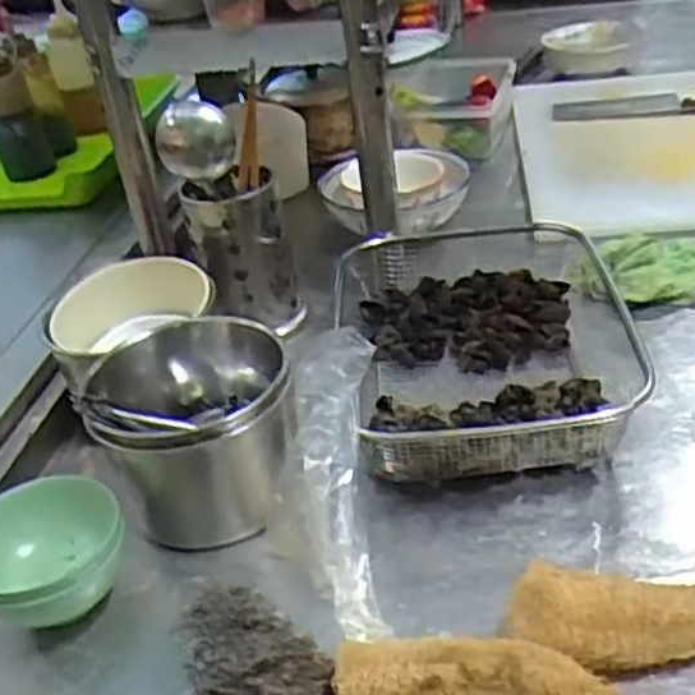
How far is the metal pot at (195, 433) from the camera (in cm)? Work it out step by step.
Edges: (182, 320), (182, 550)
Physical span ~ 18.2 cm
Span in pixels = 550 - 320 = 230 px
Focal length ~ 930 px
Depth = focal length * physical span / span in pixels = 930 * 18.2 / 230 = 73.6 cm
